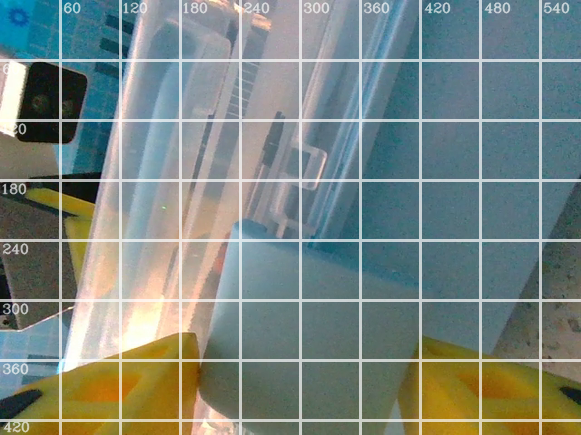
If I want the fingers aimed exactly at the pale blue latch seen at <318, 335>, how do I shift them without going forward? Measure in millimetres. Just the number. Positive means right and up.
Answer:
4, 15
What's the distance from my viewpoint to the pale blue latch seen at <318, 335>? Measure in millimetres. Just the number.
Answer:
77
